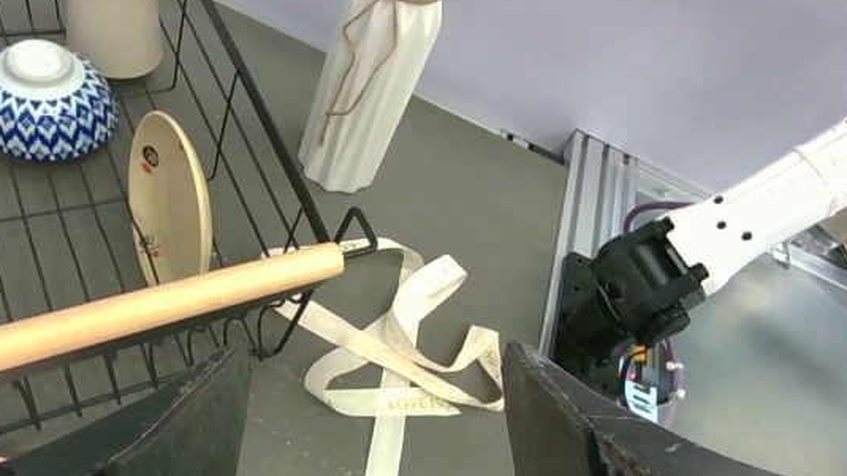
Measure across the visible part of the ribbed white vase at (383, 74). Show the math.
True size ≈ 7.5 cm
Edges: (330, 52), (413, 87)
Apparent size = √((413 − 330)² + (87 − 52)²) = 90 px
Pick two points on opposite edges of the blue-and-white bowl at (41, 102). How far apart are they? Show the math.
True size ≈ 9.7 cm
Edges: (45, 41), (45, 160)
Apparent size = 160 − 41 = 119 px
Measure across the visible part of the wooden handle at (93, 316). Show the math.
True size ≈ 1.9 cm
Edges: (90, 302), (101, 343)
Apparent size = √((101 − 90)² + (343 − 302)²) = 42 px
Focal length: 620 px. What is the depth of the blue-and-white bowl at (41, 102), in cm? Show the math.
Depth = focal length × true size ÷ apparent size = 620 × 9.7 ÷ 119 = 50.5 cm
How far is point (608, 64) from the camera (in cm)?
72.7
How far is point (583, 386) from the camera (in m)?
0.11
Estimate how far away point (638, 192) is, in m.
0.77
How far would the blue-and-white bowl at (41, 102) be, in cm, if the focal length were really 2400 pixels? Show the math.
Depth = focal length × true size ÷ apparent size = 2400 × 9.7 ÷ 119 = 195.6 cm
